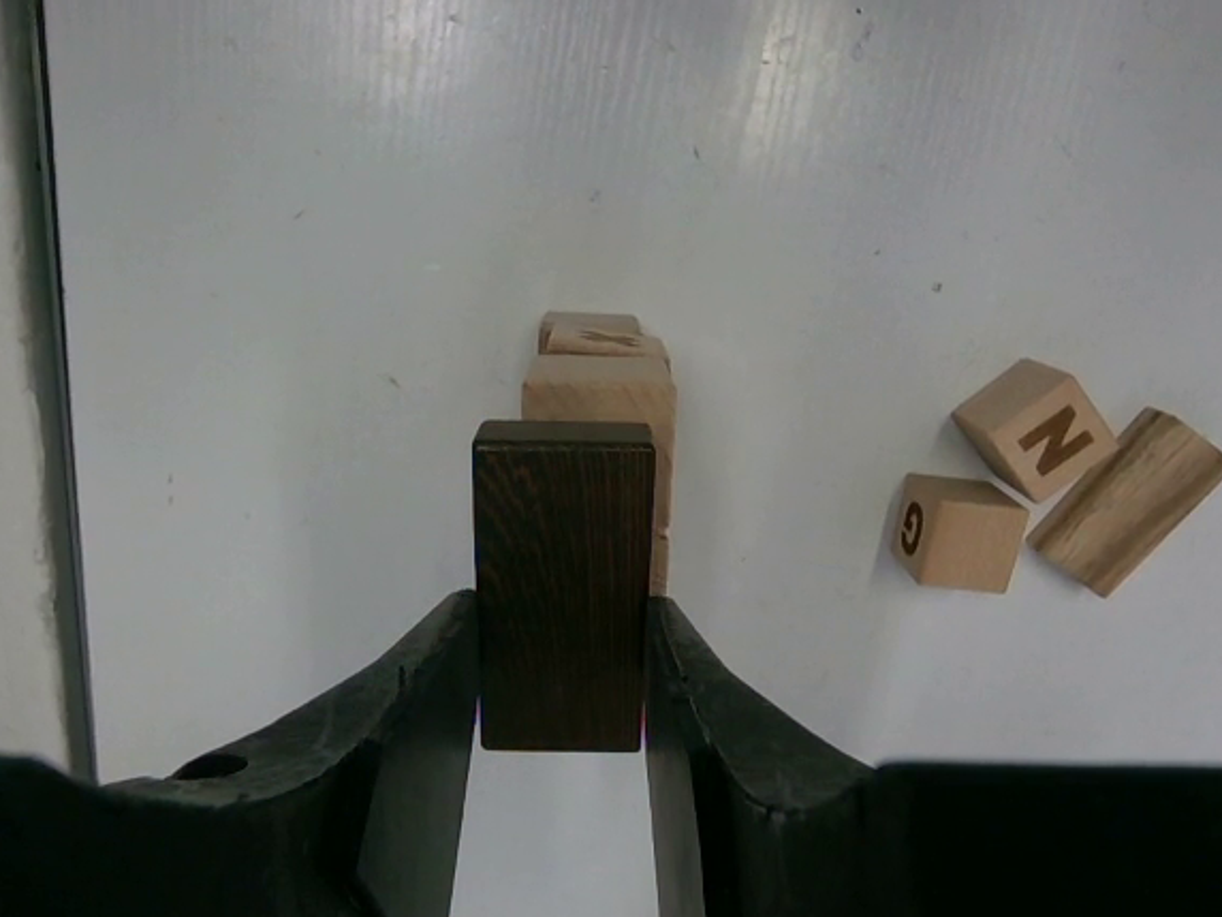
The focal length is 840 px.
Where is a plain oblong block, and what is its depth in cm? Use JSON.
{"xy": [1131, 501], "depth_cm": 27.6}
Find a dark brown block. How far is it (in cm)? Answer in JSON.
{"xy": [562, 576], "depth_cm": 14.2}
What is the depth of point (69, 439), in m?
0.288
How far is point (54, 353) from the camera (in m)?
0.278
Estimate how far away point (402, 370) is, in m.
0.279
